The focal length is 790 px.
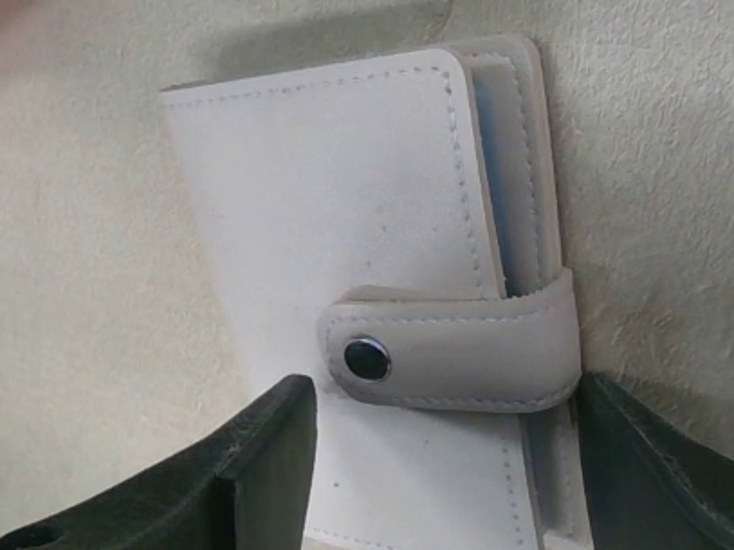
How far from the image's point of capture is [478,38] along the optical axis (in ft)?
0.442

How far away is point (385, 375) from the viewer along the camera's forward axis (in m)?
0.150

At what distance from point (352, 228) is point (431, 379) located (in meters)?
0.033

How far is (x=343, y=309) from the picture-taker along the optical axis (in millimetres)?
153

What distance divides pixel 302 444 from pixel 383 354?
2.5cm

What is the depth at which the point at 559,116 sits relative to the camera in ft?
0.433

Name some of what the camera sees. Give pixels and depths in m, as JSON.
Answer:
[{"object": "wallet", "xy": [343, 206], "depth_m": 0.154}, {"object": "strap", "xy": [469, 345], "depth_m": 0.141}, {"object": "dark round snap", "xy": [365, 357], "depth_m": 0.150}]

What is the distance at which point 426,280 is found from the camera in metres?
0.148

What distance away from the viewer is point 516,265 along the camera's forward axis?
0.475 feet

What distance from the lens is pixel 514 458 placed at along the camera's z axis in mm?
150

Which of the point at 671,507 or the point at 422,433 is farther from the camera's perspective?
the point at 422,433

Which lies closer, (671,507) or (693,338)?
(671,507)

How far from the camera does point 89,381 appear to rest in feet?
0.817

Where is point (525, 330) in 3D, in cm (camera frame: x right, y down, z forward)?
(2.8, 1.0, 13.6)

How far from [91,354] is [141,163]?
0.241ft

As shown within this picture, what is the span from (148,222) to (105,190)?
1.5 cm

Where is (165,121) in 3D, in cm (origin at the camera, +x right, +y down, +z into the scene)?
(-4.6, -3.5, 18.8)
